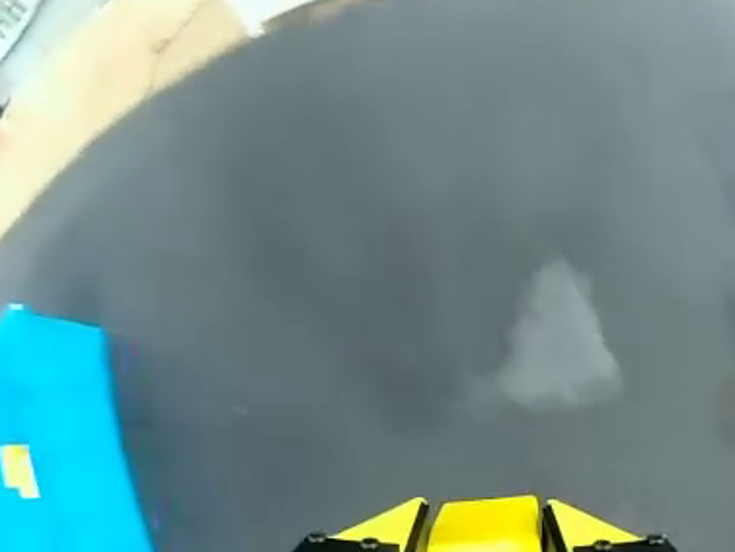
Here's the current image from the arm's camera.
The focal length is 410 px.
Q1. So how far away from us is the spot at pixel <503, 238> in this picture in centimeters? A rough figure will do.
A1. 17 centimetres

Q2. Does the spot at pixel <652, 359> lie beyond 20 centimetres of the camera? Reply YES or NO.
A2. NO

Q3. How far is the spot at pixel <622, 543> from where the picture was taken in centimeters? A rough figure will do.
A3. 6 centimetres

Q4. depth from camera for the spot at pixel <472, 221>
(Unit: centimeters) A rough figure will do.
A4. 18 centimetres

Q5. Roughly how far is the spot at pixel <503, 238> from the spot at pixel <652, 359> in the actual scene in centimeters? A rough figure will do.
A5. 9 centimetres

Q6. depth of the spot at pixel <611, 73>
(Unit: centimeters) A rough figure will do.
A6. 18 centimetres

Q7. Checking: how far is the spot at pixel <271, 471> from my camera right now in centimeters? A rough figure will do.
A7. 18 centimetres

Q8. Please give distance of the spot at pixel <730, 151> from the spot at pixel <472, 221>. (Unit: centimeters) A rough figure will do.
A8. 16 centimetres

